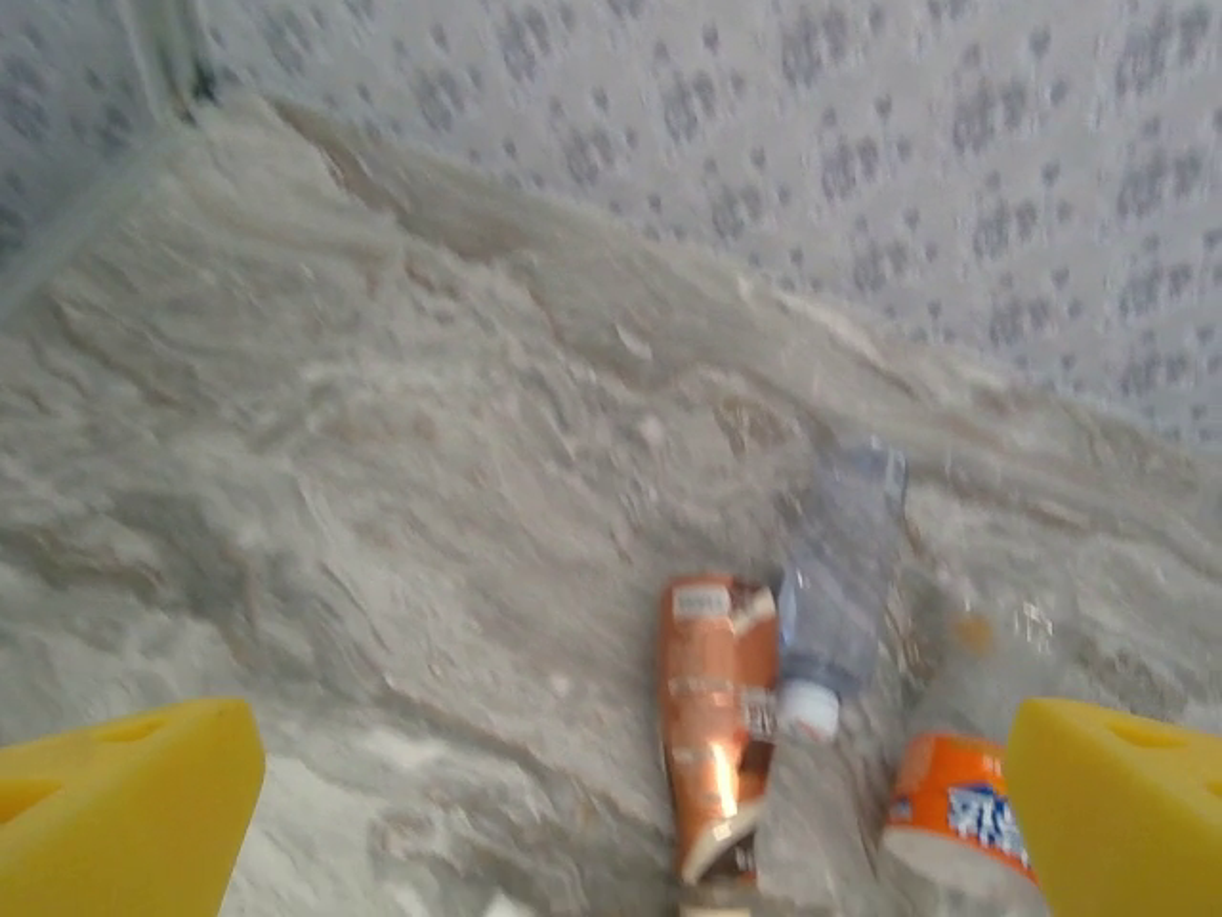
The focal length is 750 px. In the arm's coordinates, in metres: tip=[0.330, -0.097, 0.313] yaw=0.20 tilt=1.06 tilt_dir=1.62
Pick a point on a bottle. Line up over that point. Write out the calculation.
Bottle: at (846, 533)
Going straight down, the gripper lands at: (465, 897)
Error right in the image ≈ 0.189 m
Error up in the image ≈ 0.180 m
Image right, in the arm's axes = (cos(yaw), sin(yaw)) = (cos(0.20), sin(0.20)) = (0.980, 0.199)
Image up, in the arm's axes = (-sin(yaw), cos(yaw)) = (-0.199, 0.980)
Move = error right · image right + error up · image up = 0.189 · (0.980, 0.199) + 0.180 · (-0.199, 0.980) = (0.149, 0.214) m
Target = tip + move = (0.330, -0.097) + (0.149, 0.214) = (0.479, 0.117) m
Length of the move = √(0.149² + 0.214²) = 0.261 m
Already lined up (within 0.02 m)? 0.261 ≥ 0.02, so no
